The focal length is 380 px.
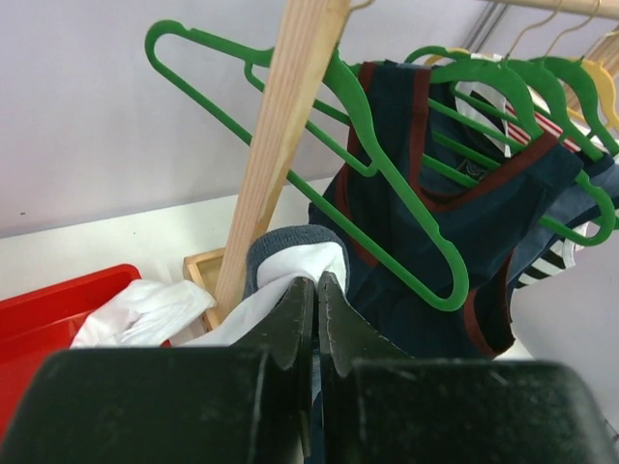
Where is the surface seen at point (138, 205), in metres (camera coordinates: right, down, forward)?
(-0.337, -0.052, 0.720)

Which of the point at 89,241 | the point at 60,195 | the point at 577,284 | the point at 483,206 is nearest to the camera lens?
the point at 483,206

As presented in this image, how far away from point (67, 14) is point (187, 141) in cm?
25.3

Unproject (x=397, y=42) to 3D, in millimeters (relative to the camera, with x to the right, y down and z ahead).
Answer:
(156, -357, 701)

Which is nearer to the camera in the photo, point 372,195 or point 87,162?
point 372,195

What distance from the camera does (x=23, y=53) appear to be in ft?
1.435

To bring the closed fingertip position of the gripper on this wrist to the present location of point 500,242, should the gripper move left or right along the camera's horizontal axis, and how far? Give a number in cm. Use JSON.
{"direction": "right", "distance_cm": 21.0}

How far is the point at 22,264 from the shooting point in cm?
60.2

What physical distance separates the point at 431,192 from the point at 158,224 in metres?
0.513

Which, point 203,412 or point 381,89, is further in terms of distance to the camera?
point 381,89

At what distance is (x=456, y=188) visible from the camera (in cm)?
46.8

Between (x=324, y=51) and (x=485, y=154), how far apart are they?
0.912 ft

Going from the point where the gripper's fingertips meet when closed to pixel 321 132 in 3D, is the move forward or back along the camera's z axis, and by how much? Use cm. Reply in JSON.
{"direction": "forward", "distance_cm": 18.5}

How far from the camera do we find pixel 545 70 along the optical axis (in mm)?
349

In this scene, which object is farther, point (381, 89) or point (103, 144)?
point (103, 144)

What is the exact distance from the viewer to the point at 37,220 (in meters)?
0.634

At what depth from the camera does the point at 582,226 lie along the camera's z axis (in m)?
0.507

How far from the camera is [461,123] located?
0.443m

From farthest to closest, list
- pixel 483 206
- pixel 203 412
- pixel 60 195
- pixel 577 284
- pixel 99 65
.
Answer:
pixel 577 284 → pixel 60 195 → pixel 99 65 → pixel 483 206 → pixel 203 412

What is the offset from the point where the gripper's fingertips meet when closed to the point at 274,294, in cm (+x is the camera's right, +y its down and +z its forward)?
(-1.6, 0.4, -0.5)

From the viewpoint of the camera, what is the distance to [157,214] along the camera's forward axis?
73.7 cm

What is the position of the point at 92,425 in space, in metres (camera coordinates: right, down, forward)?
(-0.018, 0.016, 0.030)

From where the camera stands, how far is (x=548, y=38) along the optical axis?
2.159 feet

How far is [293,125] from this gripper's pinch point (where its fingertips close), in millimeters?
178

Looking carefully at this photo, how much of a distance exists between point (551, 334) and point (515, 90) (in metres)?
0.644

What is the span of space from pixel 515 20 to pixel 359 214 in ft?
1.931

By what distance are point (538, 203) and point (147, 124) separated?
55.5 centimetres
